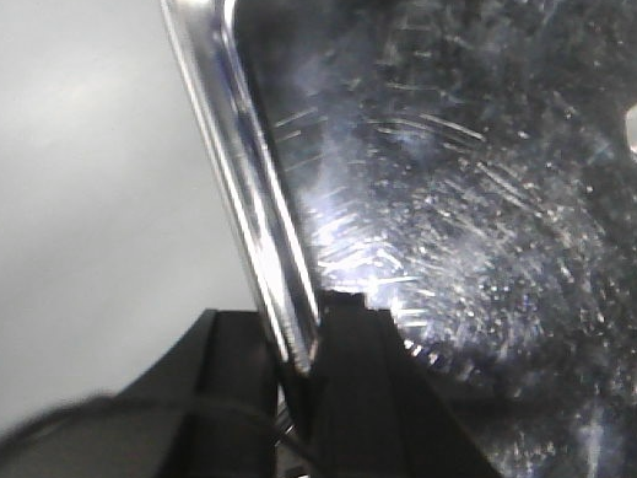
greater camera distance (pixel (406, 425), pixel (592, 361))	pixel (592, 361)
pixel (581, 463) camera distance (centimeters)	16
pixel (211, 71) z distance from camera (centimeters)	13
pixel (627, 1) distance to camera (centimeters)	15
